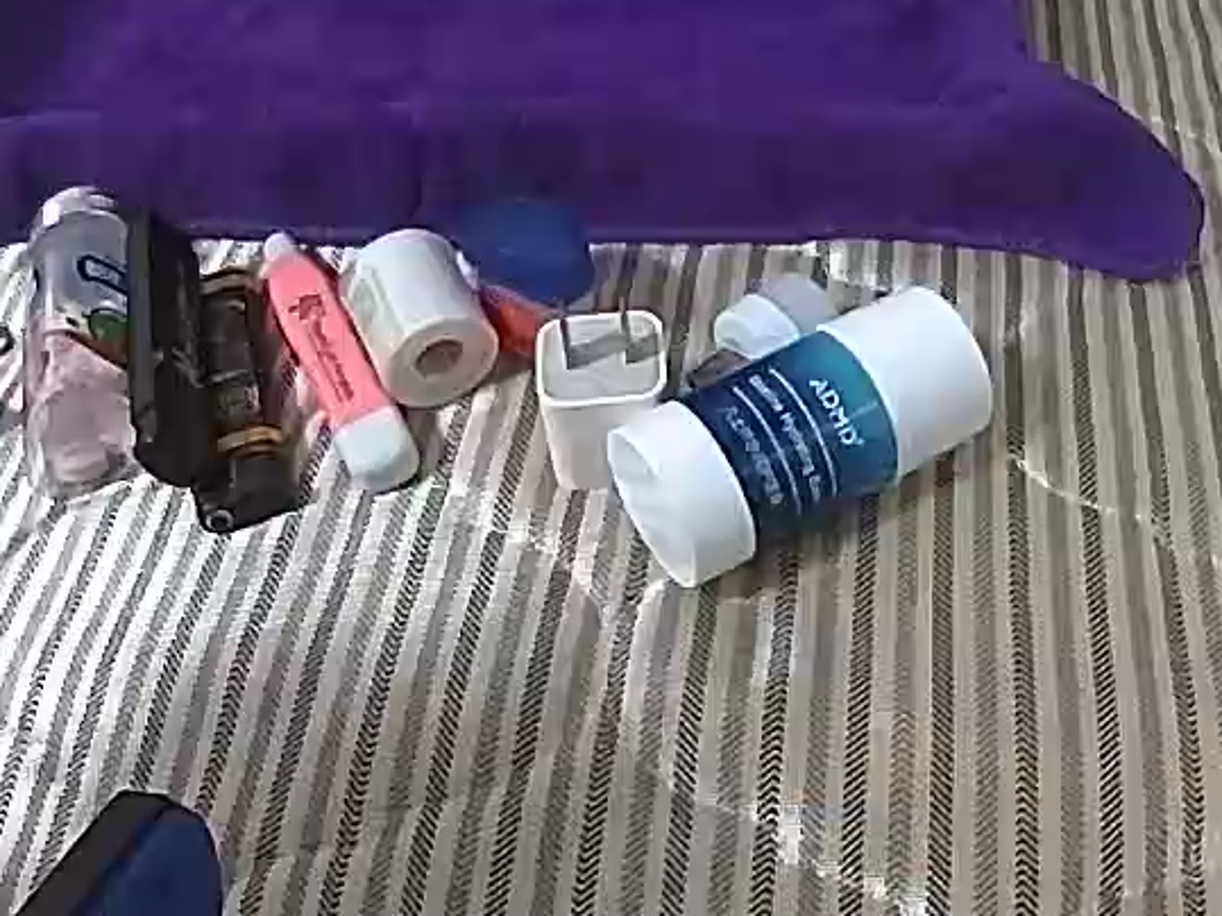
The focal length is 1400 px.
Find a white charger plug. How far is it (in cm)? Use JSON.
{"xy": [599, 397], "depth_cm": 28.7}
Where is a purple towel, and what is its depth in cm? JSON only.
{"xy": [520, 1], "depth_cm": 41.9}
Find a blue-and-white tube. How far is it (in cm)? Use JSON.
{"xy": [803, 431], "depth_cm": 27.3}
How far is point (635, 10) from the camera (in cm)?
41.4
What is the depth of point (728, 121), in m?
0.329
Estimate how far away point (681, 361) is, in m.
0.328
